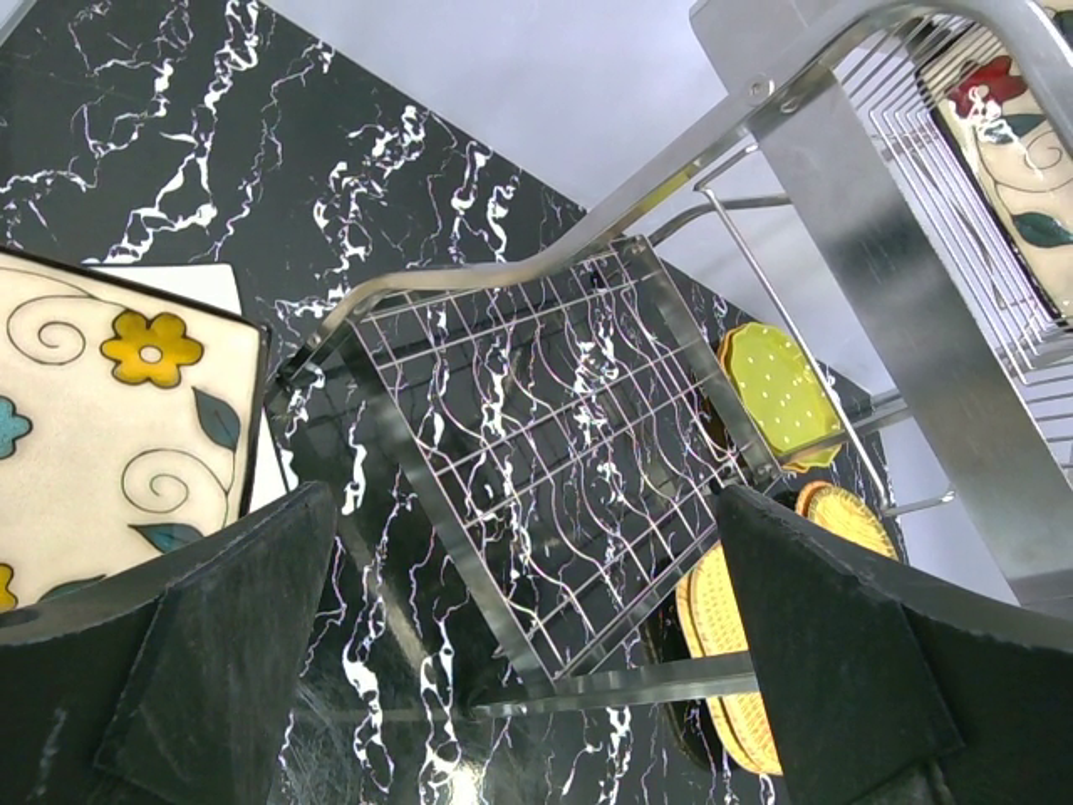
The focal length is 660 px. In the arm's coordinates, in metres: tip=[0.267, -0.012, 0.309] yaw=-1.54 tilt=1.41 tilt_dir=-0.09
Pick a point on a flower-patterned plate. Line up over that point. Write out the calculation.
Flower-patterned plate: pixel (131, 381)
Going straight down, the gripper lands at: (211, 649)
Error right in the image ≈ -0.080 m
Error up in the image ≈ 0.128 m
Image right, in the arm's axes = (cos(yaw), sin(yaw)) = (cos(-1.54), sin(-1.54)) = (0.031, -1.000)
Image up, in the arm's axes = (-sin(yaw), cos(yaw)) = (1.000, 0.031)
Move = error right × image right + error up × image up = -0.080 × (0.031, -1.000) + 0.128 × (1.000, 0.031) = (0.126, 0.084) m
Goal = tip + move = (0.267, -0.012) + (0.126, 0.084) = (0.393, 0.072) m
Length of the move = √(0.126² + 0.084²) = 0.151 m
Already lined up (within 0.02 m)? 0.151 ≥ 0.02, so no
